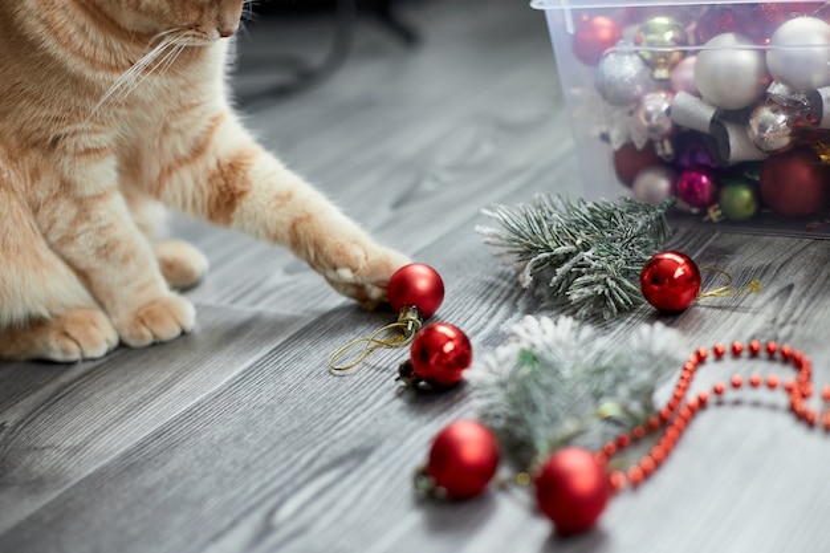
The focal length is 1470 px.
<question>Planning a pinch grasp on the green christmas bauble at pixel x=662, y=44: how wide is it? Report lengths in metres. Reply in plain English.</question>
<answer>0.038 m</answer>
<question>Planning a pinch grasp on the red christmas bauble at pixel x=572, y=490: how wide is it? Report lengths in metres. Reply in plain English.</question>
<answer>0.034 m</answer>
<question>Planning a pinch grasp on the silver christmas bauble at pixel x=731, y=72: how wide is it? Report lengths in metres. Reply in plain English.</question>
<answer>0.045 m</answer>
